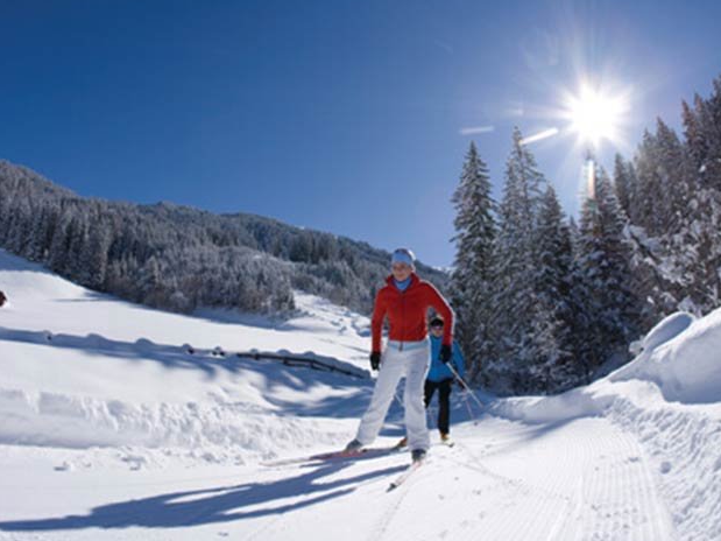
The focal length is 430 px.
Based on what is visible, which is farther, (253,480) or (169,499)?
(253,480)

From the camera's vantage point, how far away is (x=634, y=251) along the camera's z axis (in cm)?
1962

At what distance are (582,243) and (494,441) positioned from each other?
22.2 meters

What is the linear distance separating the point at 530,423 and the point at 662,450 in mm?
5268

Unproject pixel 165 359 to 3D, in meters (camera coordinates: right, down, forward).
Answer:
(-4.14, 1.90, 9.07)

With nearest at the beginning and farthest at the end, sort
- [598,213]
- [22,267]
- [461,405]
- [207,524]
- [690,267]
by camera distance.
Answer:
[207,524] → [461,405] → [690,267] → [598,213] → [22,267]

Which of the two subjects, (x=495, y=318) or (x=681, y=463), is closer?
(x=681, y=463)

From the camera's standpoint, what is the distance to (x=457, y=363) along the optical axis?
7.09 meters

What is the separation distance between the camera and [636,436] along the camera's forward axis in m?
4.18

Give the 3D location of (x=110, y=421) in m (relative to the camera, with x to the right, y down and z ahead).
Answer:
(-3.11, 1.88, 5.29)

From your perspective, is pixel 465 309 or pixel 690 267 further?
pixel 465 309

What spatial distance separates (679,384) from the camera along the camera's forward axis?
4414mm

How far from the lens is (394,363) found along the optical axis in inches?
188

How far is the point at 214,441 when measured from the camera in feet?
18.9

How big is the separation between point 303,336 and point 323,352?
399 inches

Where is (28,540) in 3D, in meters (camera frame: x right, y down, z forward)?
(-1.69, 1.37, 2.17)

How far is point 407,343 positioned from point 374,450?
1.51m

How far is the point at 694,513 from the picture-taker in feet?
7.02

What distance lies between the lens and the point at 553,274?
2130cm

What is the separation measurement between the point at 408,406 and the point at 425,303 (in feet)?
3.69

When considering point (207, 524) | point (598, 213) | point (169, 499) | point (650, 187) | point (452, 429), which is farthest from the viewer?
point (650, 187)

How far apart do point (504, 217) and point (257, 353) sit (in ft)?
52.0

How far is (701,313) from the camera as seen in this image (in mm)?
14177
